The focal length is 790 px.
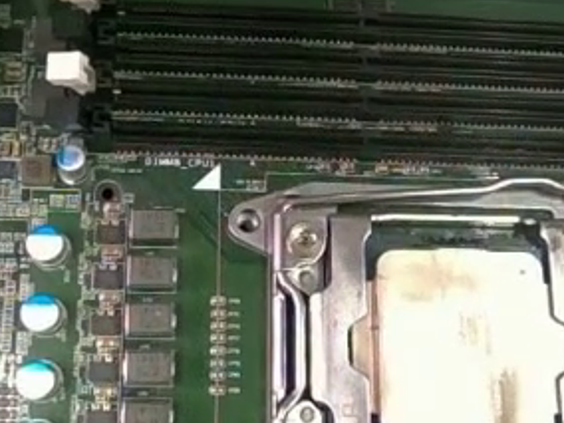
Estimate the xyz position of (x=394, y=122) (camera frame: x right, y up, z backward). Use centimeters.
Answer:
(2.7, 2.2, -19.4)

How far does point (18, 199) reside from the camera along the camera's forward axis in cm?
17.8

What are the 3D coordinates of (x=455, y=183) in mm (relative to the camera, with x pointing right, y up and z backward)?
(42, 7, -191)

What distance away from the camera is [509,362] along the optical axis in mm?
177

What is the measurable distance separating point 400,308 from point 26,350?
83 millimetres

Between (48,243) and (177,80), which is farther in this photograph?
(177,80)

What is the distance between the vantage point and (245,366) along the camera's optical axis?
0.18 meters

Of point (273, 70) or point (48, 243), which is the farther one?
point (273, 70)

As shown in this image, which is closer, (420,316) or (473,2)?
(420,316)

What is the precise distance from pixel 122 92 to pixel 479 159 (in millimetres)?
88

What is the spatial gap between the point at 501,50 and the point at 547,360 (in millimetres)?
77

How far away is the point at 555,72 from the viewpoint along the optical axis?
0.20 meters

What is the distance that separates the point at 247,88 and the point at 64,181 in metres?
0.05

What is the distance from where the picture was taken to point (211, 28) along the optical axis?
190 mm

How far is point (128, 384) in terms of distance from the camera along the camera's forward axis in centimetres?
16.7

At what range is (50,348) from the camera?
172 mm

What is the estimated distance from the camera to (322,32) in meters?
0.19

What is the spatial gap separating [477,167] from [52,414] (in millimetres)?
114

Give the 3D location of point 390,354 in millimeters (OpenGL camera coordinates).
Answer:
(24, -31, -174)

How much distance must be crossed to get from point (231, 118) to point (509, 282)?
7.5 centimetres

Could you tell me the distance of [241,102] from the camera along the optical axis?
18.8 centimetres
